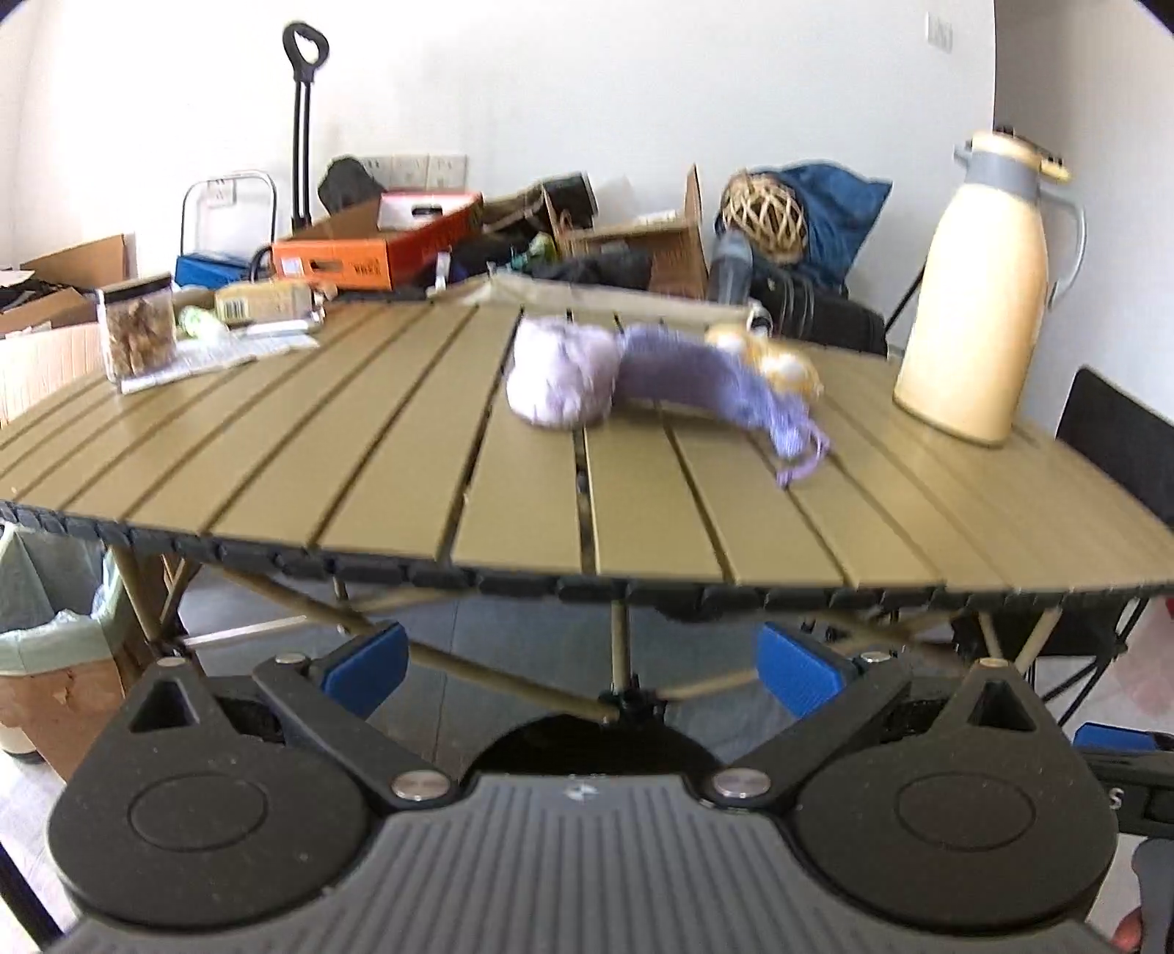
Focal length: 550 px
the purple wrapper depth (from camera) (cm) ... 34.9
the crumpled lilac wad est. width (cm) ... 6.6
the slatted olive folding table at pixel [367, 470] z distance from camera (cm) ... 27.8
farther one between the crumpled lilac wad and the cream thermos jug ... cream thermos jug
